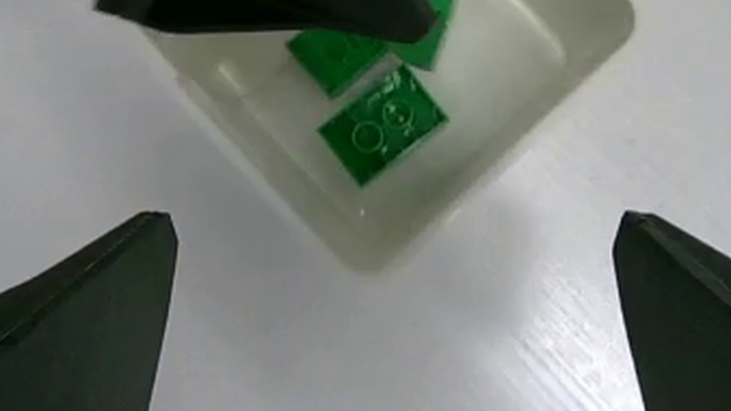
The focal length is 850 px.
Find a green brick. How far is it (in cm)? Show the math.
Position in the image: (396, 113)
Edge pixels: (340, 157), (425, 91)
Size in the image = √((425 − 340)² + (157 − 91)²) = 108 px
Physical size ≈ 4.6 cm
Depth = focal length × physical size ÷ size in the image = 850 × 4.6 ÷ 108 = 36.2 cm
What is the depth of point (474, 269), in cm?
37.2
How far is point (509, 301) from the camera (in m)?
0.369
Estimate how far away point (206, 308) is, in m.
0.374
